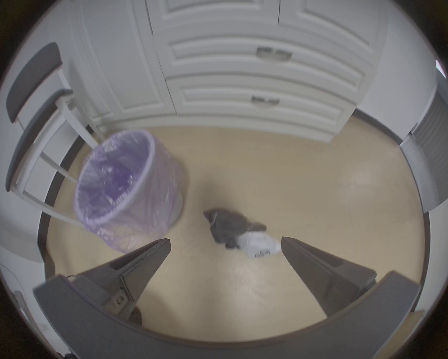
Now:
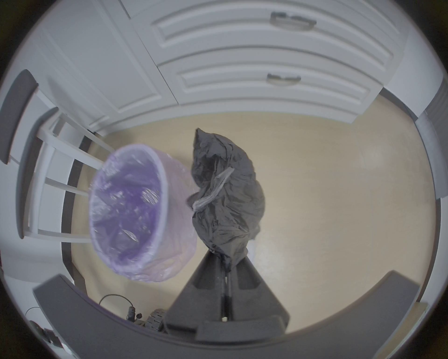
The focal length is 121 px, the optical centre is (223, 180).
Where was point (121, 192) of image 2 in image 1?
[112, 168]
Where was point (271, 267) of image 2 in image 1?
[243, 269]
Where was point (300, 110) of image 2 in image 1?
[280, 130]
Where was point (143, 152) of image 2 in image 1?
[141, 134]
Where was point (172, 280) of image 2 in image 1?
hidden
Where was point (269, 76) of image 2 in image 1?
[253, 98]
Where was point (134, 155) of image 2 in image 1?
[133, 135]
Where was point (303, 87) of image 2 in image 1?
[283, 109]
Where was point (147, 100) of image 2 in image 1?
[151, 105]
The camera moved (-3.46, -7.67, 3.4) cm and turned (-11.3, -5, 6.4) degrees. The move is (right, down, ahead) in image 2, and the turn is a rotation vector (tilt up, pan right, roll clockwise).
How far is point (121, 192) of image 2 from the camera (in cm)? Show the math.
Match in image 1: (112, 168)
Lens distortion: too large to triangulate
Depth ~ 23.5 cm
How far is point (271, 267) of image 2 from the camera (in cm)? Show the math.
Match in image 1: (243, 269)
Lens distortion: too large to triangulate
Depth ~ 29.6 cm
